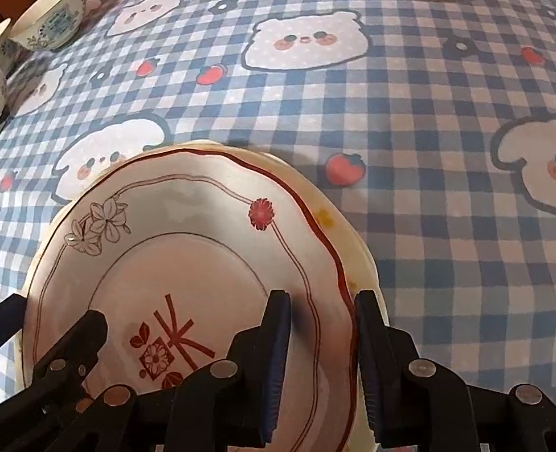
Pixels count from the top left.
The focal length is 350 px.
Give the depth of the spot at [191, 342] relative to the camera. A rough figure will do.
5 in
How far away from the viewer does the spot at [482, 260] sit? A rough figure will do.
6 in
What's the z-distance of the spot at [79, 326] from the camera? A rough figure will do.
5 in
